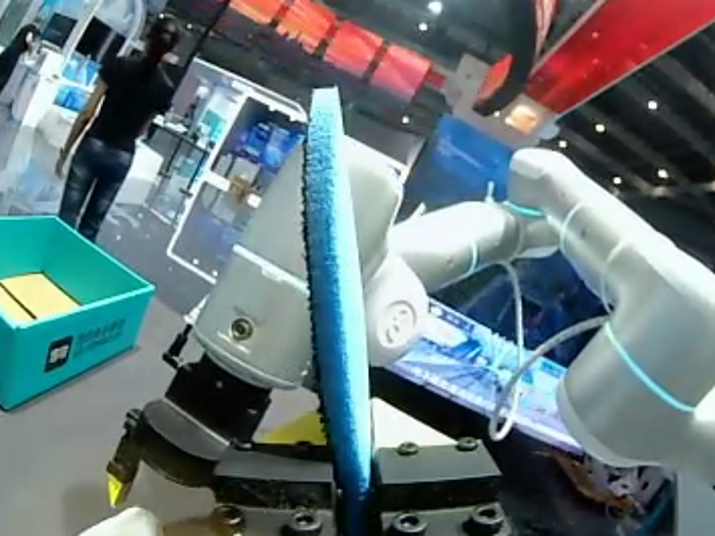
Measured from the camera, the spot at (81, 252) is 75 centimeters away.
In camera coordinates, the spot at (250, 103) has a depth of 610 centimeters.
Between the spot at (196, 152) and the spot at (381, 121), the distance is 291 centimeters.
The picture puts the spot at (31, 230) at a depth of 68 centimeters.
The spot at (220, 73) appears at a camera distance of 595 centimeters.
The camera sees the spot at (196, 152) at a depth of 600 centimeters.
